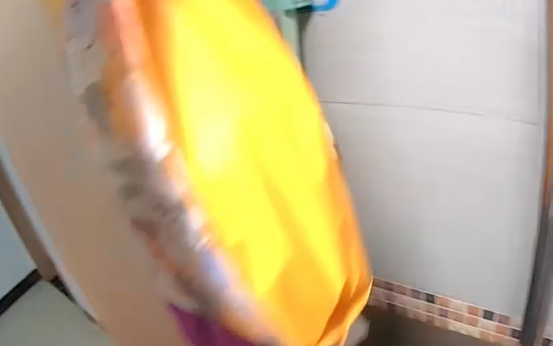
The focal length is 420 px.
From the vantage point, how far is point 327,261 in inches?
9.68

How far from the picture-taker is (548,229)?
234 millimetres

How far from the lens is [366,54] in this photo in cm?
52.6

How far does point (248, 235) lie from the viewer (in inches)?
8.33

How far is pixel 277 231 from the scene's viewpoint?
0.725 feet
